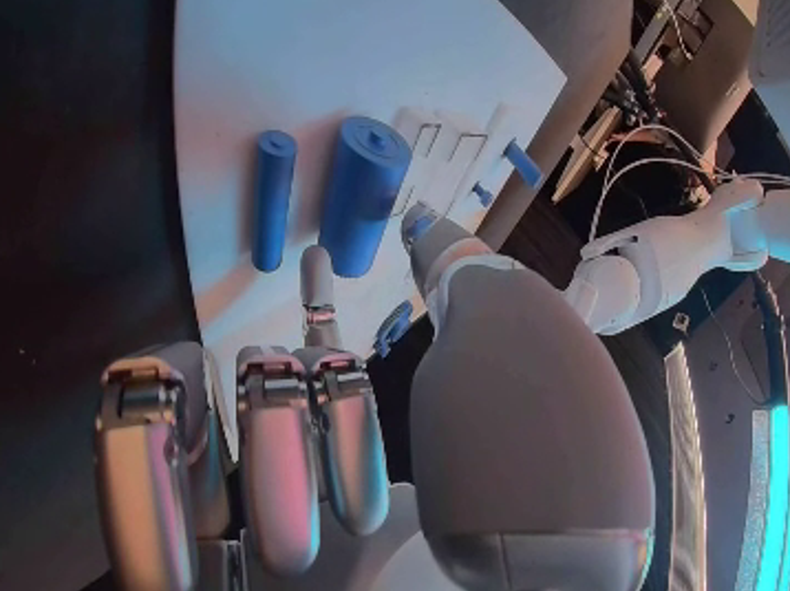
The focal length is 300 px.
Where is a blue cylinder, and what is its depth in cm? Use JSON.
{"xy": [276, 153], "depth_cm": 8.9}
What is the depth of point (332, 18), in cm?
8.0
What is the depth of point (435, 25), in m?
0.112
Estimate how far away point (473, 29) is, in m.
0.129
